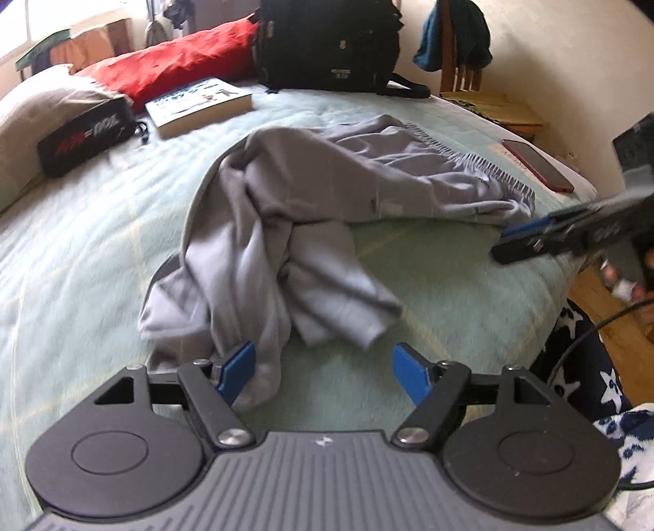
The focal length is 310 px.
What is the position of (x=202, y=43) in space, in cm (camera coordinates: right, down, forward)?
(-36.2, -69.2, 65.9)

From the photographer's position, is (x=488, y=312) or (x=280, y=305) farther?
(x=488, y=312)

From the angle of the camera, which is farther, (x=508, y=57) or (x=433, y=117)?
(x=508, y=57)

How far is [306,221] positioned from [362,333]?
98mm

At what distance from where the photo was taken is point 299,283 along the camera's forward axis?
0.20 m

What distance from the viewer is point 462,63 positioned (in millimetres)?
975

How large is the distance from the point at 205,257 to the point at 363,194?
134 millimetres

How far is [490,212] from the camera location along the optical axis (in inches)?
11.03

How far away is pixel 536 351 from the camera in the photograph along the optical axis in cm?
20.9

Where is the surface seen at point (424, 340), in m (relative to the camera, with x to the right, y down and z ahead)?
(0.068, 0.043, 0.195)

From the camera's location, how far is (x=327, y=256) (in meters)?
0.21

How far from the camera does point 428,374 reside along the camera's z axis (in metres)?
0.10

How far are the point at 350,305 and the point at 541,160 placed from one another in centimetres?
51.4

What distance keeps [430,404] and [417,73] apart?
2.01 metres

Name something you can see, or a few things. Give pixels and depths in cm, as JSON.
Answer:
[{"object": "grey sweatpants", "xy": [310, 191], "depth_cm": 22.9}, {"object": "bed", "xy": [469, 286], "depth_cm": 22.9}, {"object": "paperback book", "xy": [200, 104], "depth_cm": 47.1}, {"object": "long red pillow", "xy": [179, 65], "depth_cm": 57.6}, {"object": "red phone", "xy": [537, 163], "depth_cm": 42.0}, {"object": "dark pouch", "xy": [85, 136], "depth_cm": 39.2}]

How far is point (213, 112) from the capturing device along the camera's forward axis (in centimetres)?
46.3

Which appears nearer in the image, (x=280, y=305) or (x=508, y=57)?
(x=280, y=305)

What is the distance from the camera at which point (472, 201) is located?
293 mm
